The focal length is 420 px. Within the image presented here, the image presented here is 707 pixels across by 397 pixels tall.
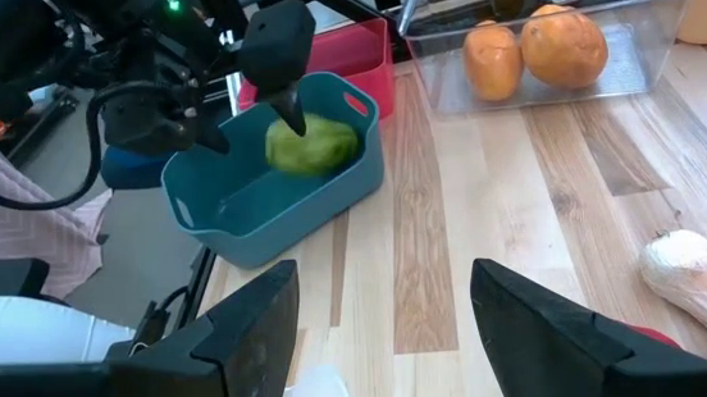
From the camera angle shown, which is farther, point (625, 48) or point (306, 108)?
point (306, 108)

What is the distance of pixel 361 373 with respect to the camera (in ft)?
0.97

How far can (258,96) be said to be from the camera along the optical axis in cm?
29.8

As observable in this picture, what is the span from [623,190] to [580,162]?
44mm

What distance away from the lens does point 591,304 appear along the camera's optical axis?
0.28 metres

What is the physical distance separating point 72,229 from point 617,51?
2223 millimetres

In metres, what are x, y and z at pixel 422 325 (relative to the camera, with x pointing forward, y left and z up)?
(0.307, -0.051, -0.094)

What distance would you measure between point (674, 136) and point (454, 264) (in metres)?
0.22

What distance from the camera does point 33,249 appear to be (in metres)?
1.77

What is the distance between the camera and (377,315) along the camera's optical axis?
1.062ft

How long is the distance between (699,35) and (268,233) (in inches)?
17.81

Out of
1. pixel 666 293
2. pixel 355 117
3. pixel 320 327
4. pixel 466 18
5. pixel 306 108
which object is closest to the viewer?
pixel 666 293

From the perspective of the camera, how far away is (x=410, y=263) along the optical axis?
1.142ft

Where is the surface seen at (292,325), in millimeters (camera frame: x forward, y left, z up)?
(96, 14, -30)

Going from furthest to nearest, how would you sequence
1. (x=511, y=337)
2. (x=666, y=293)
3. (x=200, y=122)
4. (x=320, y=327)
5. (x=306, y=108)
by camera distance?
(x=306, y=108) > (x=200, y=122) > (x=320, y=327) > (x=666, y=293) > (x=511, y=337)

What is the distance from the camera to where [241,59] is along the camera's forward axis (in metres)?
0.28

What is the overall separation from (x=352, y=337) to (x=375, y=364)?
2.9cm

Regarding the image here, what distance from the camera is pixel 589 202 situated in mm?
334

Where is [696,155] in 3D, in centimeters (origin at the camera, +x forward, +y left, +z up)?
(33.5, -27.3, 3.4)

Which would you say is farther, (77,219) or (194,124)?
(77,219)

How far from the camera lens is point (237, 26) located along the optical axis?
565mm

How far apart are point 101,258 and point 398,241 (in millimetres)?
2059

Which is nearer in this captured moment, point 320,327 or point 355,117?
point 320,327
